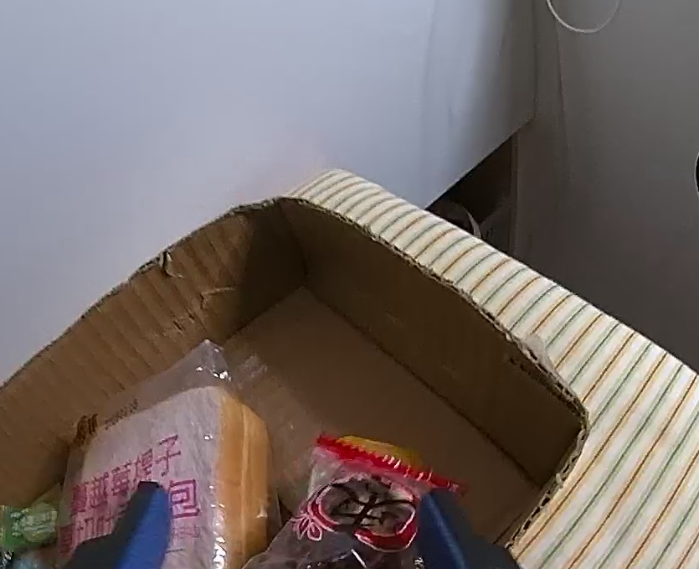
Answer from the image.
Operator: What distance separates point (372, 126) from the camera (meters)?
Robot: 0.379 m from the camera.
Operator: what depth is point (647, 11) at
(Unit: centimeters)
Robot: Approximately 34.0 cm.
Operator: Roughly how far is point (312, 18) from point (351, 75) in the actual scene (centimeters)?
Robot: approx 5.4 cm
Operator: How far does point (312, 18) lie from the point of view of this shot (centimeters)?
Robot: That's 29.6 cm.
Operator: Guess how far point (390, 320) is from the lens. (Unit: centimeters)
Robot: It's about 21.4 cm away.
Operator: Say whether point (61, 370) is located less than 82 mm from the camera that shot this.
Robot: no
